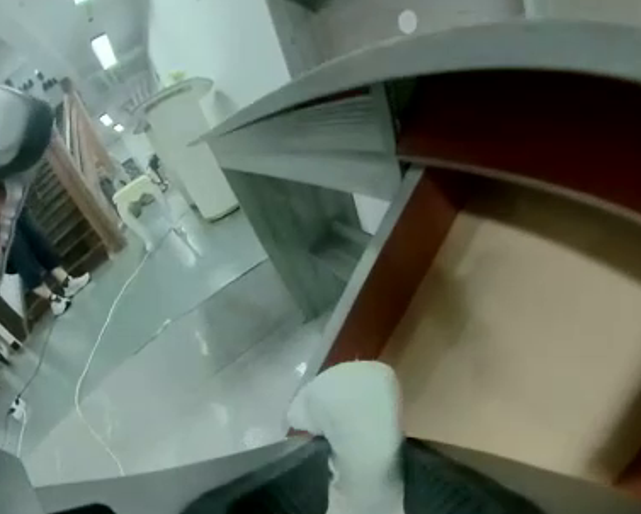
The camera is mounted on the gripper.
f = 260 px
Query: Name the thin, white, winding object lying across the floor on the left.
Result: A cable
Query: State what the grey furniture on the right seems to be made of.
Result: Wood or wood-like board
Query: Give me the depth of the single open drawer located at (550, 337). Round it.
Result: Approx. 10 cm.
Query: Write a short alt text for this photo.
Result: A wide-angle view of an empty open drawer in a grey piece of furniture, with a shiny floor and a person's legs in the background.
